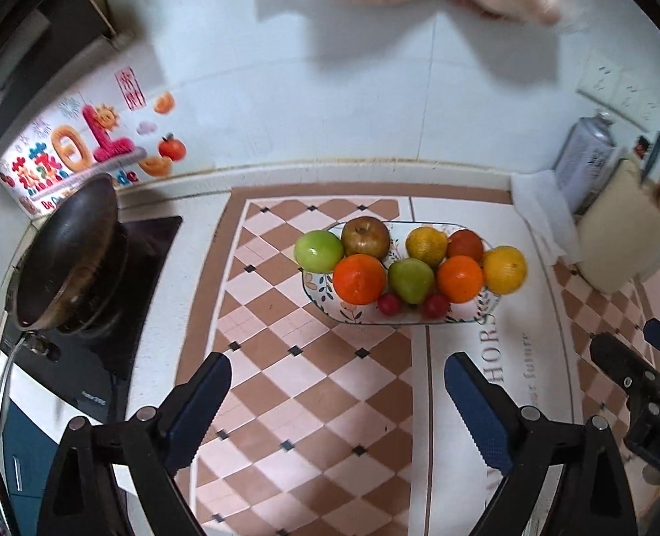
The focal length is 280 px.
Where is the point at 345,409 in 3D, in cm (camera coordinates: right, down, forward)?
(1.7, 16.5, 29.8)

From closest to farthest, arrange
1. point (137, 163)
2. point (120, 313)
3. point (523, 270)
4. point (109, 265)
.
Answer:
point (523, 270) → point (109, 265) → point (120, 313) → point (137, 163)

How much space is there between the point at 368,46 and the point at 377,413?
0.464 metres

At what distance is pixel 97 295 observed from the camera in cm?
31.9

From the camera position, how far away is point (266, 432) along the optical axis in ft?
0.941

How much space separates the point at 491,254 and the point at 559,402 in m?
0.240

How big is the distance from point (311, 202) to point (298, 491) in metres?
0.435

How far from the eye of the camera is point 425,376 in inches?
12.17

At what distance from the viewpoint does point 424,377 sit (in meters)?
0.309

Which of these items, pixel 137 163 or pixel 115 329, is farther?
pixel 137 163

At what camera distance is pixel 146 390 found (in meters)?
0.316

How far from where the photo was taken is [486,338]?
324mm

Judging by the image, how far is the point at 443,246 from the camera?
34.5 centimetres

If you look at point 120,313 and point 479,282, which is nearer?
point 479,282

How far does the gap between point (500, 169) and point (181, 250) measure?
604mm

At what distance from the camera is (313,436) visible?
282 millimetres

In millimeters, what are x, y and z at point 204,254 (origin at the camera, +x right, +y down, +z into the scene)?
(-210, -24, 435)

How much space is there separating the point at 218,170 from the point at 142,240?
0.681ft

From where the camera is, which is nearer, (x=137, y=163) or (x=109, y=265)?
(x=109, y=265)

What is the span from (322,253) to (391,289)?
0.095 meters

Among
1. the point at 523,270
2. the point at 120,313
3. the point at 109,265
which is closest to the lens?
the point at 523,270

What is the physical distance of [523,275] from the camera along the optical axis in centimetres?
28.3

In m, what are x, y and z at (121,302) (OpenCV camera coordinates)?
(-0.363, 0.058, 0.388)
